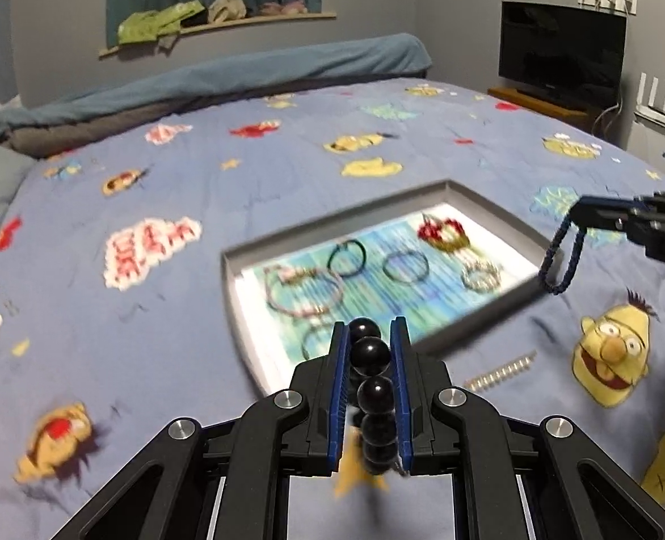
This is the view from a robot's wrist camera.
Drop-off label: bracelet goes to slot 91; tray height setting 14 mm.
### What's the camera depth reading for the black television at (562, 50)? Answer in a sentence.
It's 1092 mm away.

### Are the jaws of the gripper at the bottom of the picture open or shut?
Nearly closed, gripping black beads

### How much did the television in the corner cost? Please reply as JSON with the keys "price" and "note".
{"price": null, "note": "The photo doesn't show what the television cost, so I can't tell."}

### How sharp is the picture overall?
A little soft and grainy

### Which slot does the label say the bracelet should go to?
The label says the bracelet should go to slot 91.

